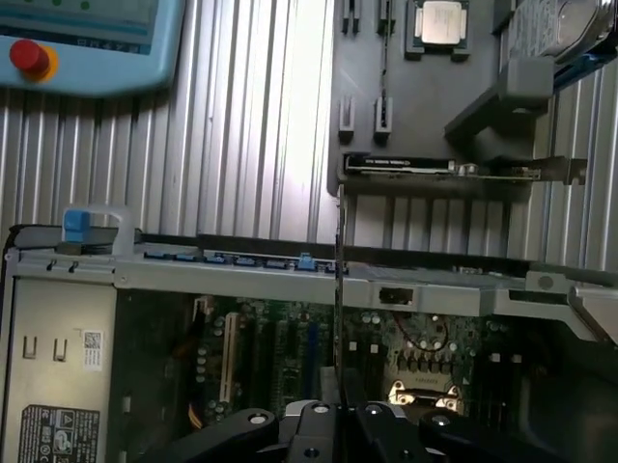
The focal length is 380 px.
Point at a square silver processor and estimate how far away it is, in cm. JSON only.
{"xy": [440, 24], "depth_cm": 37.4}
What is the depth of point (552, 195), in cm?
39.2
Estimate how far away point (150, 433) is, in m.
0.306
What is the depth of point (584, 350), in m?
0.285
